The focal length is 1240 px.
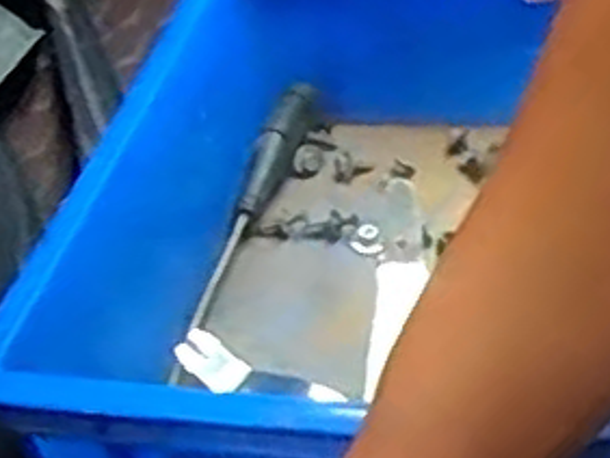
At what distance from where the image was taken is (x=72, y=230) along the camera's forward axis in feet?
1.751

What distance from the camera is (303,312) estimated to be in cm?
63.7

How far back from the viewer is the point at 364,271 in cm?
66.0

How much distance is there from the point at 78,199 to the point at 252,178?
16.4 cm

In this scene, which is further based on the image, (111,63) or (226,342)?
(111,63)

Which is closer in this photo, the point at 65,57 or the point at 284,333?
the point at 284,333

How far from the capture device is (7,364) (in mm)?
484

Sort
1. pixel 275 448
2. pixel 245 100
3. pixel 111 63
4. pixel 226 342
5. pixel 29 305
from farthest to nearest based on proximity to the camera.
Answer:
pixel 111 63
pixel 245 100
pixel 226 342
pixel 29 305
pixel 275 448

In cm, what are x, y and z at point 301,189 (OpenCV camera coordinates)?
(-0.2, -2.3, 71.5)

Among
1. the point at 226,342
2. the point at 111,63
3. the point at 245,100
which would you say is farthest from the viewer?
the point at 111,63

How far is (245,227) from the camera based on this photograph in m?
0.685

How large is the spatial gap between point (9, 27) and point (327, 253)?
0.291m

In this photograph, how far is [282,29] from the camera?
0.711 meters

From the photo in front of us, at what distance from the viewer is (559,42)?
347 millimetres

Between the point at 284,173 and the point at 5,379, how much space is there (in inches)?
10.86

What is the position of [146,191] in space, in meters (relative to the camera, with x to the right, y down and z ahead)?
(-0.078, -0.019, 0.614)

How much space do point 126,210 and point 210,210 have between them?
107 mm

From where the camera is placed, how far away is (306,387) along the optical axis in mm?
610

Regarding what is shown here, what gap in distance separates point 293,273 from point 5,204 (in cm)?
22.3

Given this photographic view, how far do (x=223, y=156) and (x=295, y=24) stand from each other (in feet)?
0.296

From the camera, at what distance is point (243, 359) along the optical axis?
613 millimetres

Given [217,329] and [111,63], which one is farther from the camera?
[111,63]

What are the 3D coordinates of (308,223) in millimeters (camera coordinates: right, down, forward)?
(2, -3, 682)
